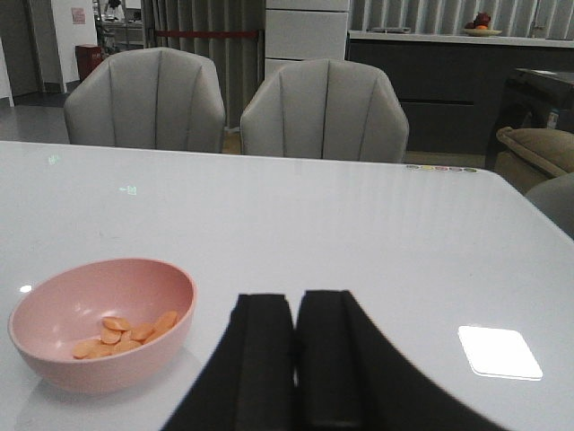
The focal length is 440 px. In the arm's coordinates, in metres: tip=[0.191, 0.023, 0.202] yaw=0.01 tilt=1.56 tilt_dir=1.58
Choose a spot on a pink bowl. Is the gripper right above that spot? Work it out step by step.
Pink bowl: pixel (60, 314)
Going straight down, the gripper lands: below the picture
Error right in the picture ~ -0.184 m
Error up in the picture ~ 0.198 m
Picture right, in the arm's axes = (cos(yaw), sin(yaw)) = (cos(0.01), sin(0.01)) = (1.000, 0.010)
Picture up, in the arm's axes = (-sin(yaw), cos(yaw)) = (-0.010, 1.000)
Move = error right * picture right + error up * picture up = -0.184 * (1.000, 0.010) + 0.198 * (-0.010, 1.000) = (-0.186, 0.196) m
Goal = tip + move = (0.191, 0.023) + (-0.186, 0.196) = (0.005, 0.219) m
Distance to move = sqrt((-0.186)**2 + 0.196**2) = 0.270 m
Lined up (within 0.02 m)? 0.270 >= 0.02, so no
